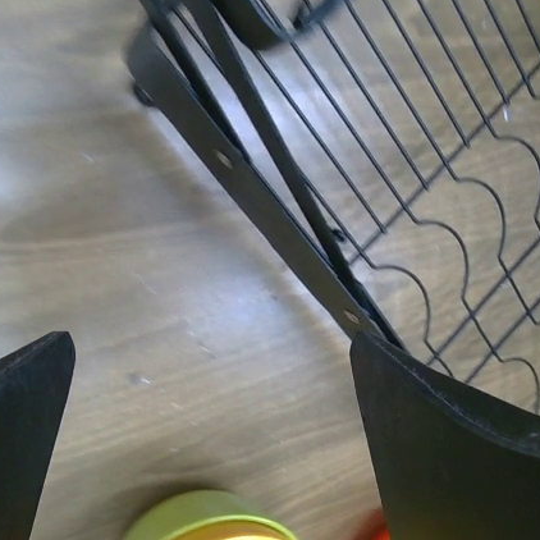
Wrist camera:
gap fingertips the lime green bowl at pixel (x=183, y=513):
14.6 centimeters.
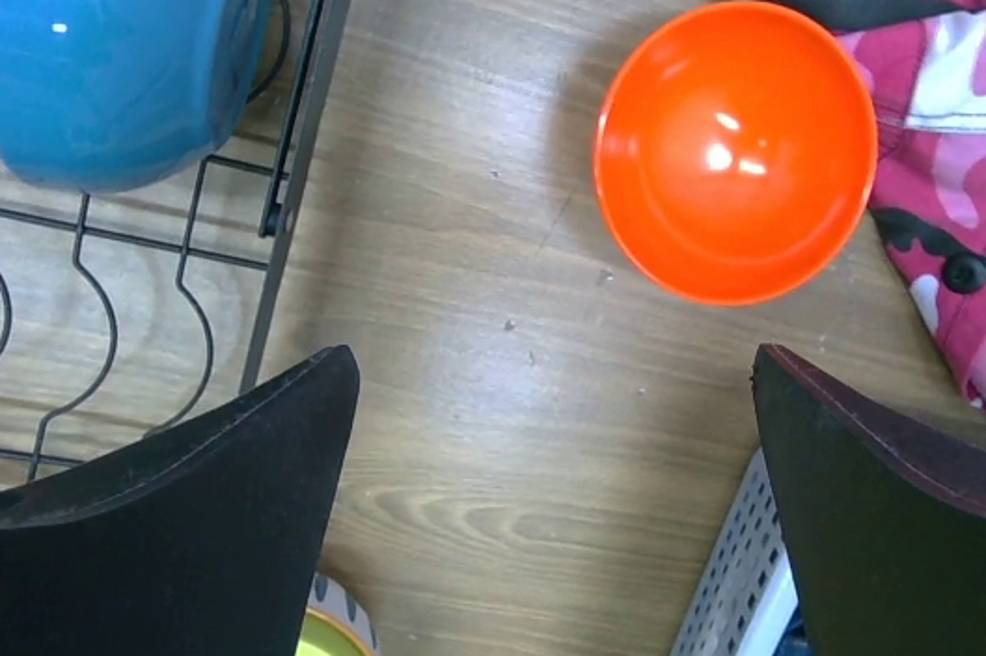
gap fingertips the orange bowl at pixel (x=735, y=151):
17.8 centimeters.
